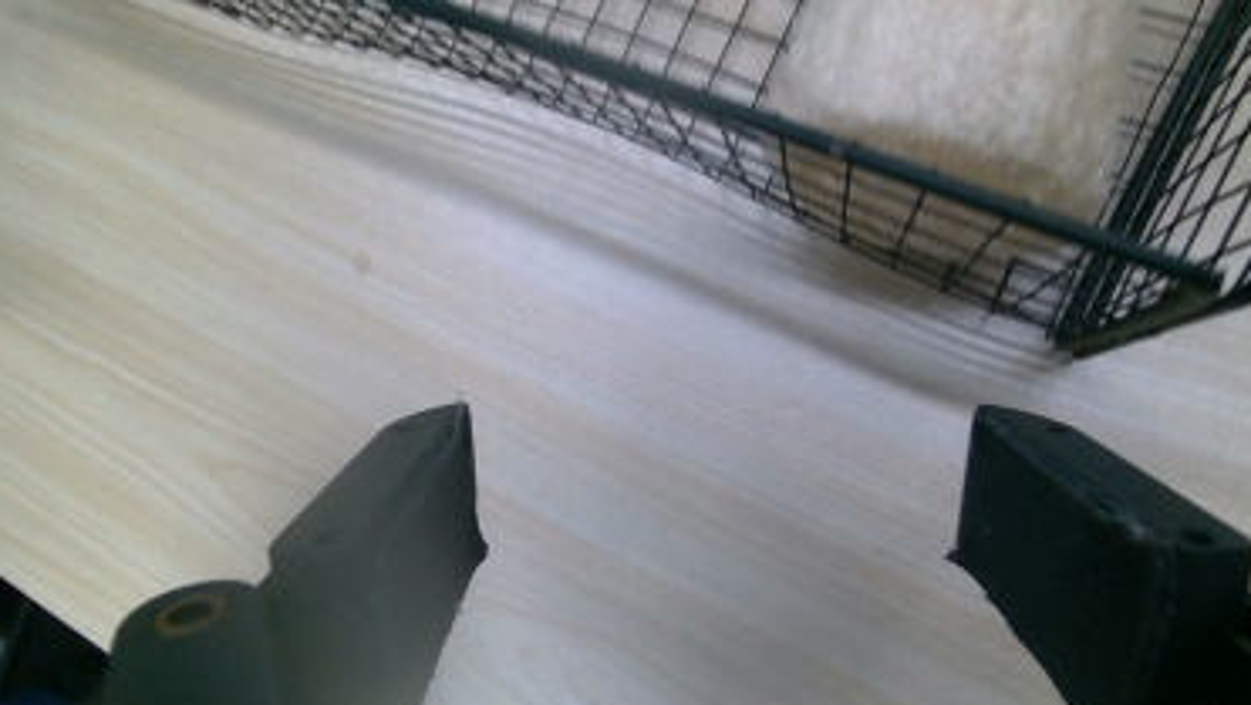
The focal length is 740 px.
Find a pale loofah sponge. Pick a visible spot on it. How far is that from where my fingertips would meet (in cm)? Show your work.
Where the fingertips would meet: pixel (710, 447), depth ≈ 11.2 cm
Pale loofah sponge: pixel (972, 86), depth ≈ 11.9 cm
Forward = object depth − fingertip depth = 11.9 − 11.2 = 0.7 cm
Right of the fingertips ≈ 4.3 cm
Down from the fingertips ≈ -5.8 cm
Distance = √(forward² + right² + down²) = √(0.7² + 4.3² + (-5.8)²) = 7.3 cm
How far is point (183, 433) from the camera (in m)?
0.237
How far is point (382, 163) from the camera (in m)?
0.224
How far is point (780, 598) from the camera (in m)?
0.186
